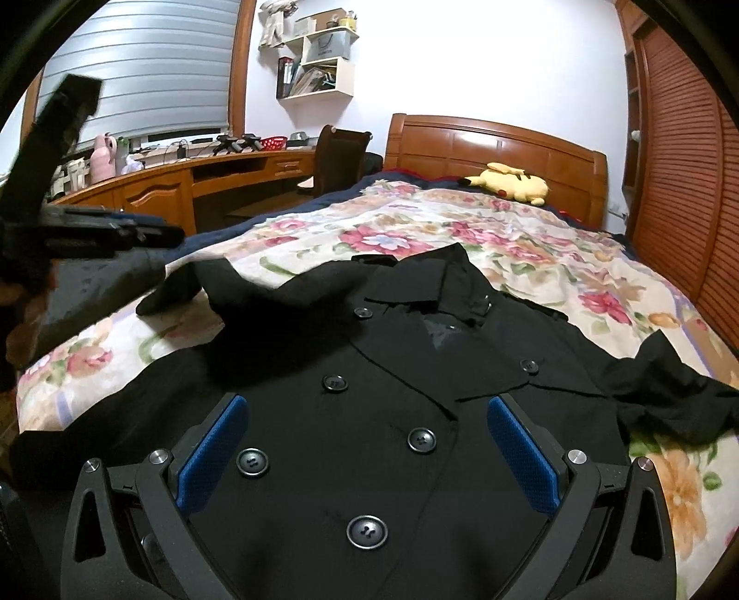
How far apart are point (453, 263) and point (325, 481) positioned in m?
0.396

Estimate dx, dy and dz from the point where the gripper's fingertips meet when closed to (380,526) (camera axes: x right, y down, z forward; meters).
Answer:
(0.007, 0.082, 0.002)

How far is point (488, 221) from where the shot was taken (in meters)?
0.957

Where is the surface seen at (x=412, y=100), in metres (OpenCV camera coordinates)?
(0.295, -1.383, 1.459)

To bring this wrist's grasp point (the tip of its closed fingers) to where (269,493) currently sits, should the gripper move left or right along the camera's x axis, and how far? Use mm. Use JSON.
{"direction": "left", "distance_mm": 62}

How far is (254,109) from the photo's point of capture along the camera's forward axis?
1492 millimetres

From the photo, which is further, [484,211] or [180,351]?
[484,211]

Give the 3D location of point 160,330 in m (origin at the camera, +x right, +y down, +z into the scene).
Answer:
(-0.274, 0.020, 0.314)

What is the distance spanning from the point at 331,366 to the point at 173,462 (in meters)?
0.203

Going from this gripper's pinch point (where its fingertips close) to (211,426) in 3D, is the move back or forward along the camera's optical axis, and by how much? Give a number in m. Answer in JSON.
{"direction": "back", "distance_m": 0.047}

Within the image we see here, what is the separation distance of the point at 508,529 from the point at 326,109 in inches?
91.42

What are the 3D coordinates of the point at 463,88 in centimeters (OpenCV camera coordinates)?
(59.6, -139.4, 128.4)

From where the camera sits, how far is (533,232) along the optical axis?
2.930 feet

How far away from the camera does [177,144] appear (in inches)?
43.66

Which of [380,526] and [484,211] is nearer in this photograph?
[380,526]

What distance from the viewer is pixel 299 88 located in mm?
1532

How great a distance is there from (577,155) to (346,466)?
1.869 m

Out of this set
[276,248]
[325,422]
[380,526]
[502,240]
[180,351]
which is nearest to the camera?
[380,526]

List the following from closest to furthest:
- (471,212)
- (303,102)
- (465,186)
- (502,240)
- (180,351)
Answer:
(180,351) < (502,240) < (471,212) < (465,186) < (303,102)

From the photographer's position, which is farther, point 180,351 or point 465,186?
point 465,186

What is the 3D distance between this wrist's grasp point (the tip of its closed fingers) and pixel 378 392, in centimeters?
11.3

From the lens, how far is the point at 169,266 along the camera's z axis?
48.5cm

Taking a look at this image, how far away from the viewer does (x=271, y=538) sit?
0.121 meters

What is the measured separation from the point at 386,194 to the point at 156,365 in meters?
1.241

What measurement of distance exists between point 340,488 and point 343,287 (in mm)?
269

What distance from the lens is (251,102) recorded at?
4.721 feet

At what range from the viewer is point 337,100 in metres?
1.644
